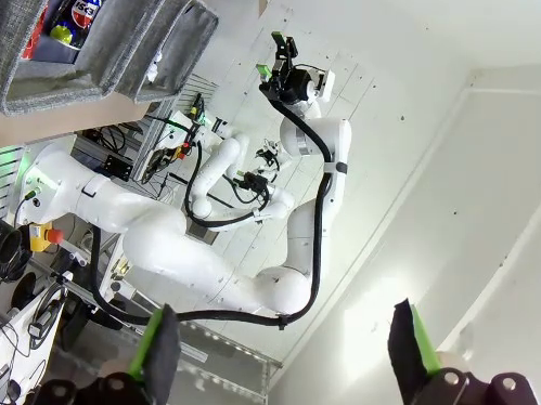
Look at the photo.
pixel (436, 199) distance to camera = 3.07 m
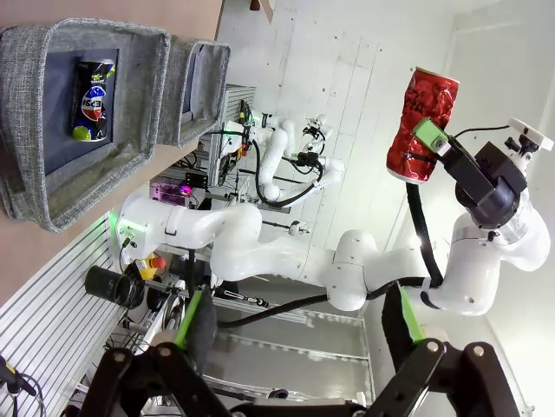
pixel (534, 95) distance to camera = 1.53 m
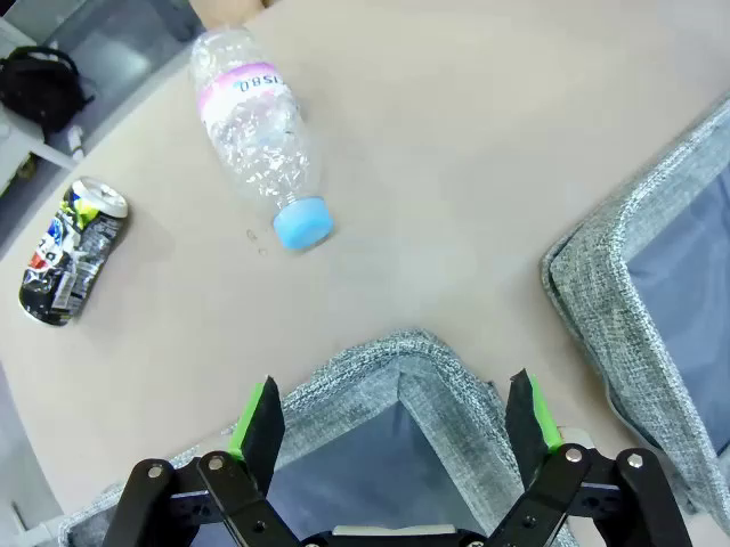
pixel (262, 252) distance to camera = 0.26 m
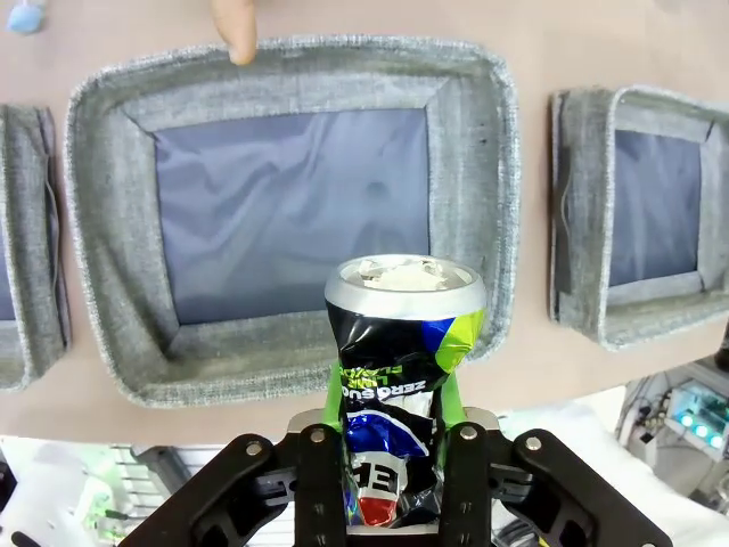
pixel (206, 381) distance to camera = 0.27 m
